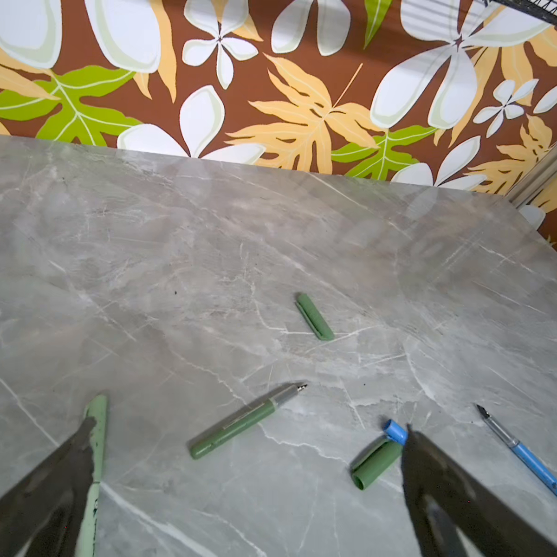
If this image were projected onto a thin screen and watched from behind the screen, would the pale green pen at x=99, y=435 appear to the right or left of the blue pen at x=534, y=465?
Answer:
Right
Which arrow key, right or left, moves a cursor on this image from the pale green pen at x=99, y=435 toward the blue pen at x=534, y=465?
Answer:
Right
